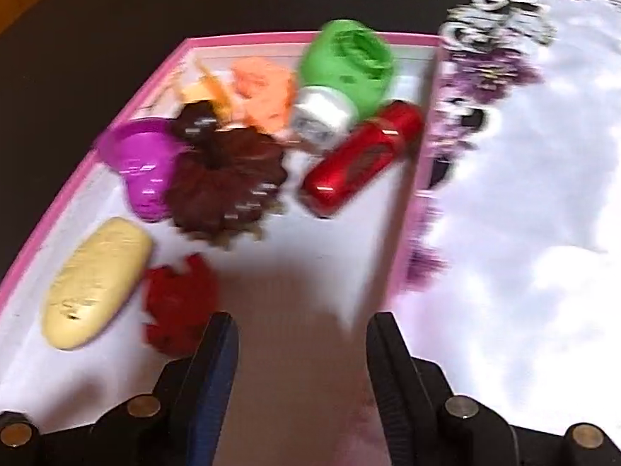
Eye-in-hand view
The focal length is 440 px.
To put the red cylinder where the floral cloth at pixel (559, 175) is, should it go right or left in the photo?
right
Pretend the robot grabs the floral cloth at pixel (559, 175) and brings it to the yellow oval case at pixel (95, 282). Does the gripper carry it left or right in the frame?
left
is the red cylinder less than 0.01 meters across
True or false?
false
From the yellow oval case at pixel (95, 282), is the red cylinder down or up in the frame?
up
which way does the floral cloth at pixel (559, 175) move in the image to get to the yellow oval case at pixel (95, 282), up or down?
down
